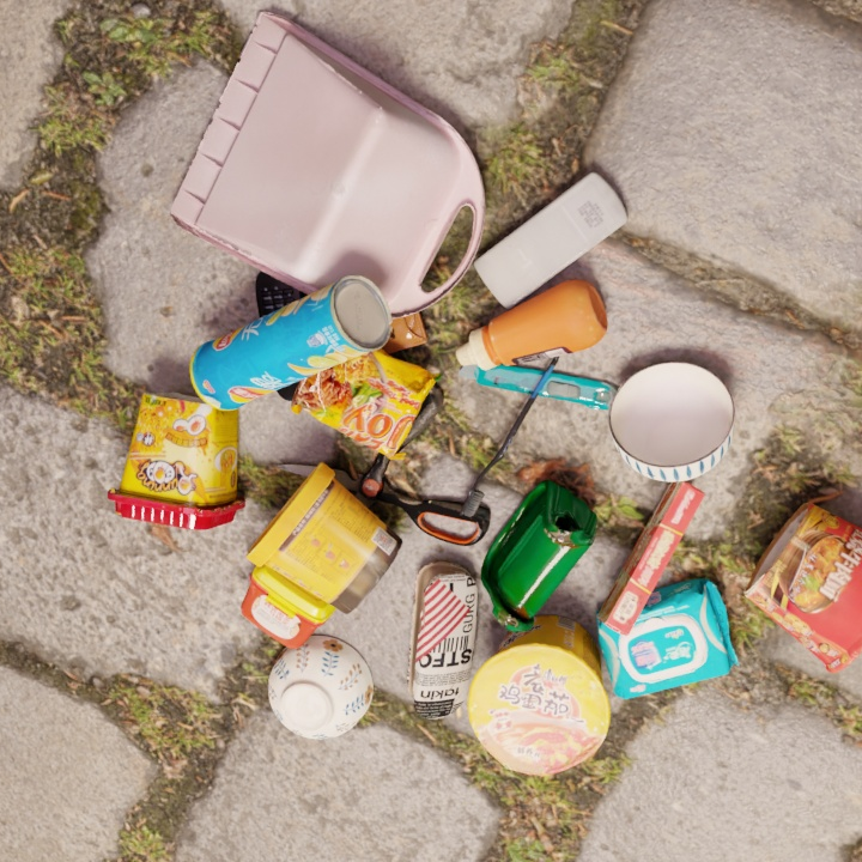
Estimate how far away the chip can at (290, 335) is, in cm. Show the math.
Edge pixels: (192, 384), (386, 302)
Real span across the view ≈ 19.4 cm
Span in pixels = √((386 - 192)² + (384 - 302)²) = 211 px
Focal length ≈ 1100 px
Depth = focal length × real span / span in pixels = 1100 × 19.4 / 211 = 101.1 cm
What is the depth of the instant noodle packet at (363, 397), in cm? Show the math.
Edge pixels: (299, 383), (407, 437)
Real span across the view ≈ 11.7 cm
Span in pixels = √((407 - 299)² + (437 - 383)²) = 121 px
Depth = focal length × real span / span in pixels = 1100 × 11.7 / 121 = 106.4 cm
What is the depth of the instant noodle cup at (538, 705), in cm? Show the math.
Edge pixels: (540, 615), (540, 776)
Real span across the view ≈ 16.2 cm
Span in pixels = 776 - 615 = 161 px
Depth = focal length × real span / span in pixels = 1100 × 16.2 / 161 = 110.7 cm
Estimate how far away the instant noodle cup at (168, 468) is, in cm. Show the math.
Edge pixels: (108, 496), (241, 496)
Real span across the view ≈ 13.5 cm
Span in pixels = 241 - 108 = 133 px
Depth = focal length × real span / span in pixels = 1100 × 13.5 / 133 = 111.7 cm
